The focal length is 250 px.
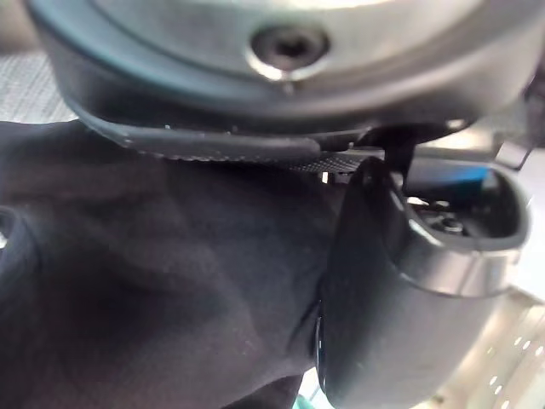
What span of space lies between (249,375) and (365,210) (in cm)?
6.6

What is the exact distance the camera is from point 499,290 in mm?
50

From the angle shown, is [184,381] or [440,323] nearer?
[440,323]

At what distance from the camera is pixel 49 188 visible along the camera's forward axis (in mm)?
95

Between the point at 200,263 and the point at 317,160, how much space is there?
2.01 inches

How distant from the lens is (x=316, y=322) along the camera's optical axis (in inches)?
3.45

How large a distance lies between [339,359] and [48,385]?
83 mm

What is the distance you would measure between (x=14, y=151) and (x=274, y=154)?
110mm

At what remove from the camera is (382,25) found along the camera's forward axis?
1.46 inches

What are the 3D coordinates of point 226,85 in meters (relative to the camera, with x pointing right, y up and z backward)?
(-0.010, 0.024, -0.046)

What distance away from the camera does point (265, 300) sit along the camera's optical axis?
0.278 feet

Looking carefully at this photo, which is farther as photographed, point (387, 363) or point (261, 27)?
point (387, 363)

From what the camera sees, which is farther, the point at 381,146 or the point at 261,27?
the point at 381,146

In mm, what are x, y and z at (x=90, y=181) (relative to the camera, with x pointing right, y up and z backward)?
(-73, 14, -96)

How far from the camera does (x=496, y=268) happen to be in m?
0.048

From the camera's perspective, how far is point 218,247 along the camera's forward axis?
0.087 metres

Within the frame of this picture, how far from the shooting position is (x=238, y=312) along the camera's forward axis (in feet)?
0.272
